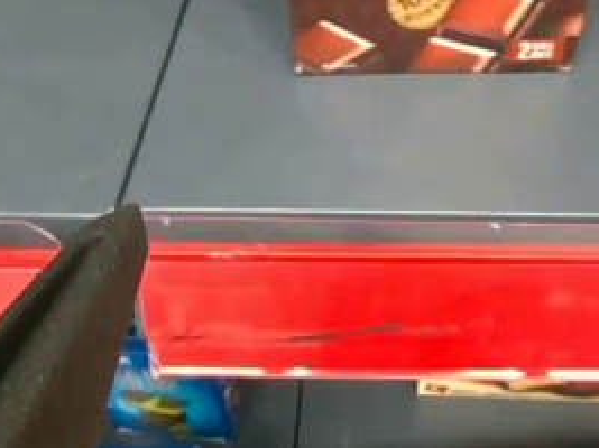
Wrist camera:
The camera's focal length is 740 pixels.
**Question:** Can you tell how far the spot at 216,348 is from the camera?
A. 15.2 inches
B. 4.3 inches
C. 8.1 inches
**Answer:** C

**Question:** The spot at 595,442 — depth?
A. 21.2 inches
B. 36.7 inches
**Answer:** A

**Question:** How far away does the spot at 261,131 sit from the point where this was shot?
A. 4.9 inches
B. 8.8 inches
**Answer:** B

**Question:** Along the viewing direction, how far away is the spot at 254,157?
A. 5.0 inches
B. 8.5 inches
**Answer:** B

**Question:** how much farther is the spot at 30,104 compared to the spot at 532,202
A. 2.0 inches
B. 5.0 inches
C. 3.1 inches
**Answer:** A

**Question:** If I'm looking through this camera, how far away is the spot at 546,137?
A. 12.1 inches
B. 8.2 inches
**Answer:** B

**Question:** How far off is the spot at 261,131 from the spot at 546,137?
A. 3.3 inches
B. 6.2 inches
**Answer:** A

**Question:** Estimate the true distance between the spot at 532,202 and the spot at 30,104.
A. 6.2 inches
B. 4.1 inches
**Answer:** A

